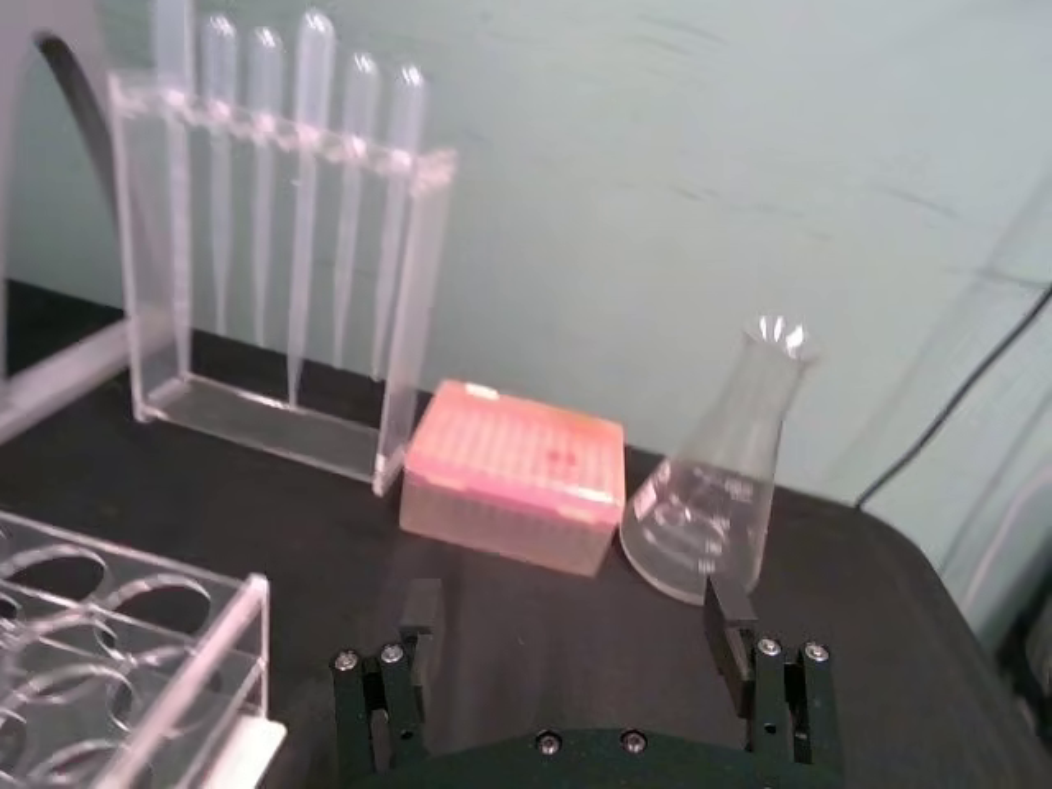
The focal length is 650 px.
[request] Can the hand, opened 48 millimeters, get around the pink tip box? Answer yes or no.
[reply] No.
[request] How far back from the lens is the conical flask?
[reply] 332 millimeters.
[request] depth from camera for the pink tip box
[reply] 331 millimeters.
